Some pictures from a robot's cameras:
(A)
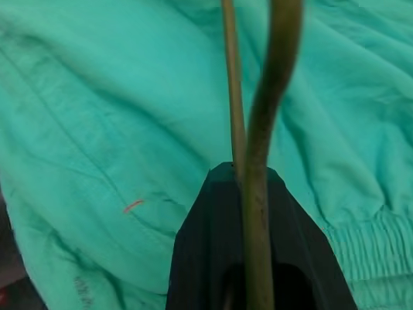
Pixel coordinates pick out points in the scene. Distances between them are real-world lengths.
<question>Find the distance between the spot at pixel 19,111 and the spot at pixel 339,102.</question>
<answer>approx. 5.7 in</answer>
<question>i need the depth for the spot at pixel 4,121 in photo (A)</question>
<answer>approx. 5.4 in</answer>
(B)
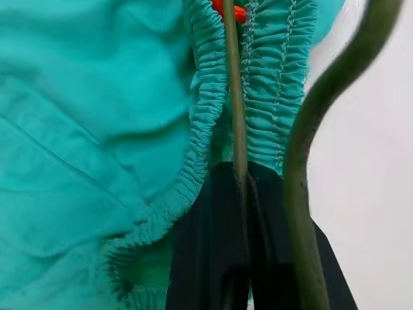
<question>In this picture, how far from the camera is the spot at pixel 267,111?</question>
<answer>approx. 3.9 in</answer>
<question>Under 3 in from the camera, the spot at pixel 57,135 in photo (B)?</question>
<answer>no</answer>
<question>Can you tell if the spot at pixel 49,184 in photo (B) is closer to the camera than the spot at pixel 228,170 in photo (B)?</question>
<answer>no</answer>
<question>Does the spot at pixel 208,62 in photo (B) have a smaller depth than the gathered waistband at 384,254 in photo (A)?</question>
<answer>yes</answer>
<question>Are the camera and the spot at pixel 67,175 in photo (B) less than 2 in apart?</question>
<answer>no</answer>
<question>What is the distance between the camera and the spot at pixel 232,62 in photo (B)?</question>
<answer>approx. 3.8 in</answer>
